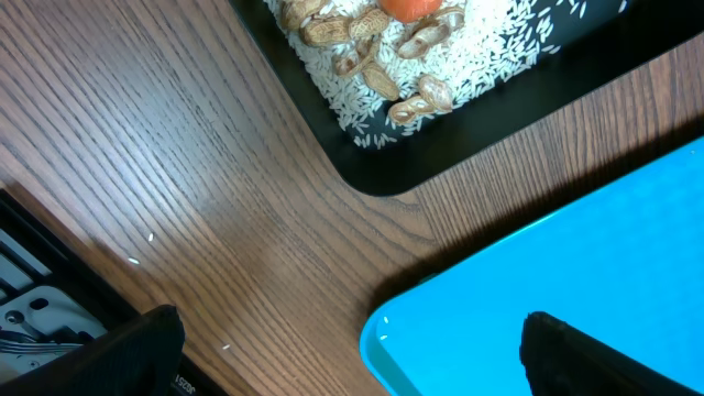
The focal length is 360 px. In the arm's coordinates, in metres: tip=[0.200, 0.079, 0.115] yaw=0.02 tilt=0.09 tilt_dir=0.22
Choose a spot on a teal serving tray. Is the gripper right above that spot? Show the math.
Teal serving tray: pixel (572, 275)
Going straight down, the gripper lands at: (333, 167)
Error right in the image ≈ 0.171 m
Error up in the image ≈ -0.087 m
Image right, in the arm's axes = (cos(yaw), sin(yaw)) = (cos(0.02), sin(0.02)) = (1.000, 0.020)
Image up, in the arm's axes = (-sin(yaw), cos(yaw)) = (-0.020, 1.000)
Move = error right × image right + error up × image up = 0.171 × (1.000, 0.020) + (-0.087) × (-0.020, 1.000) = (0.173, -0.084) m
New position = tip + move = (0.200, 0.079) + (0.173, -0.084) = (0.373, -0.005) m
Distance to move = √(0.173² + (-0.084)²) = 0.192 m
Lined up (within 0.02 m)? 0.192 ≥ 0.02, so no
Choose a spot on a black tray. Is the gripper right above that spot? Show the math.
Black tray: pixel (484, 121)
Going straight down, the gripper lands at: (333, 167)
Error right in the image ≈ 0.075 m
Error up in the image ≈ 0.031 m
Image right, in the arm's axes = (cos(yaw), sin(yaw)) = (cos(0.02), sin(0.02)) = (1.000, 0.020)
Image up, in the arm's axes = (-sin(yaw), cos(yaw)) = (-0.020, 1.000)
Move = error right × image right + error up × image up = 0.075 × (1.000, 0.020) + 0.031 × (-0.020, 1.000) = (0.074, 0.033) m
New position = tip + move = (0.200, 0.079) + (0.074, 0.033) = (0.274, 0.112) m
Distance to move = √(0.074² + 0.033²) = 0.081 m
Lined up (within 0.02 m)? 0.081 ≥ 0.02, so no
